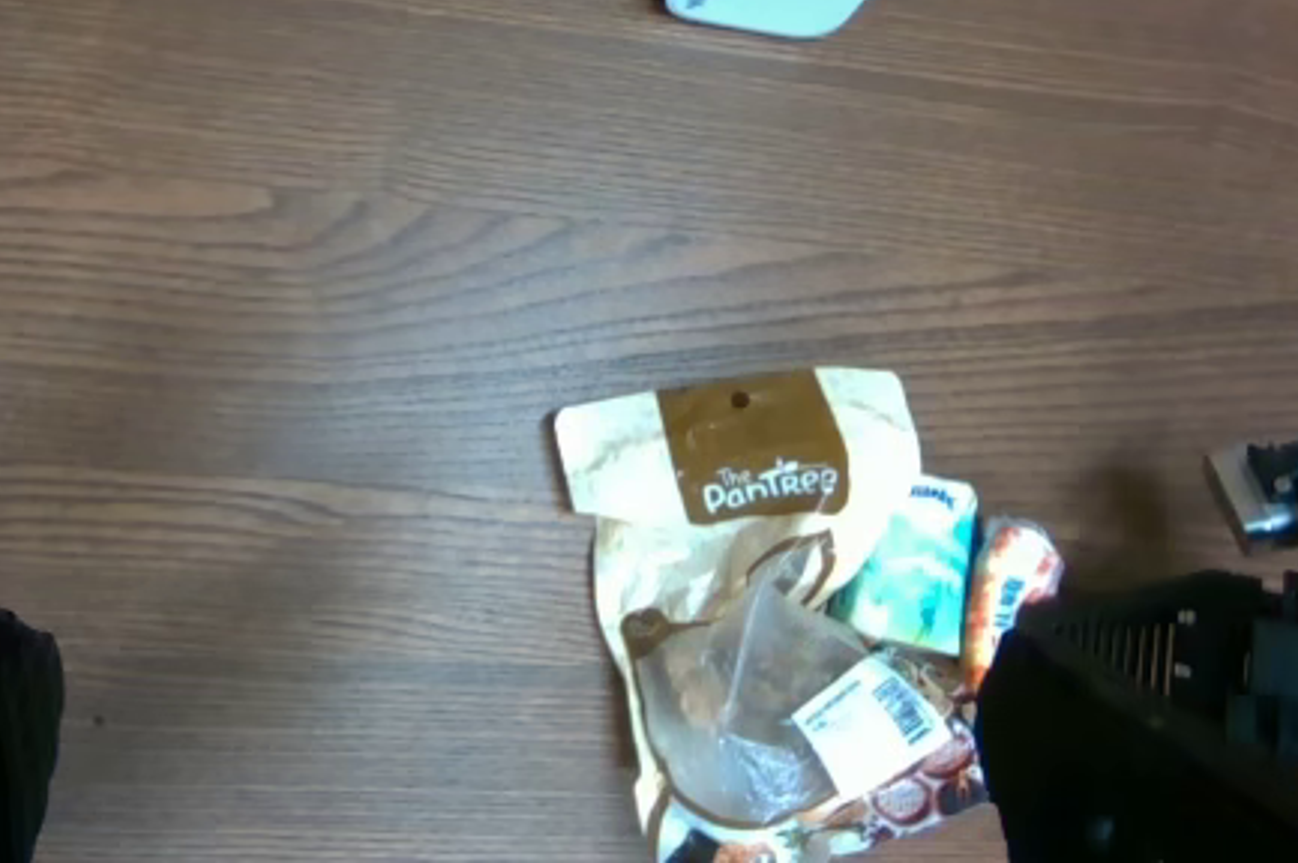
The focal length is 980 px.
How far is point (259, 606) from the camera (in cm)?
39.4
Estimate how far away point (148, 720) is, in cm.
38.1
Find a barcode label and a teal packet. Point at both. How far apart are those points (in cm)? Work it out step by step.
Barcode label: pixel (873, 726), depth ~ 36.9 cm
Teal packet: pixel (900, 603), depth ~ 41.4 cm
Offset across the image ~ 4.4 cm
Depth offset = 41.4 - 36.9 = 4.5 cm
Straight-line distance = sqrt(offset across the image**2 + depth offset**2) = sqrt(4.4**2 + 4.5**2) = 6.3 cm
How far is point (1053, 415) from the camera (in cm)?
47.3
